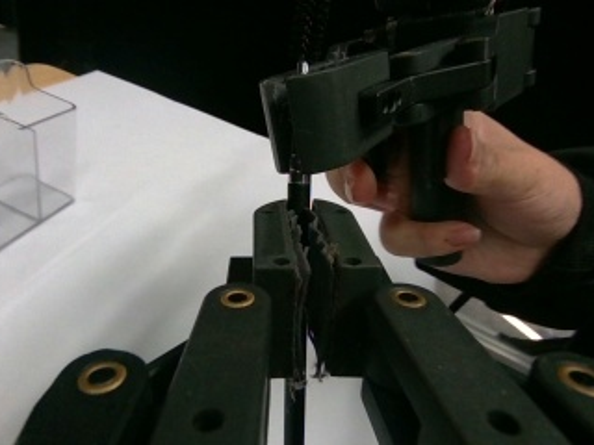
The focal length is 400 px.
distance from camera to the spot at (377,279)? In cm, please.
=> 8.0
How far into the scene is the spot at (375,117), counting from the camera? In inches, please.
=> 4.5
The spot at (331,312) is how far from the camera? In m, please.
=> 0.081
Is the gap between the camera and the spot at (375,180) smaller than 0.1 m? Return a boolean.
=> false
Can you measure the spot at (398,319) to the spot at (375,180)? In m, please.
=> 0.127
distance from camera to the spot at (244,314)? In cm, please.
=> 6.7
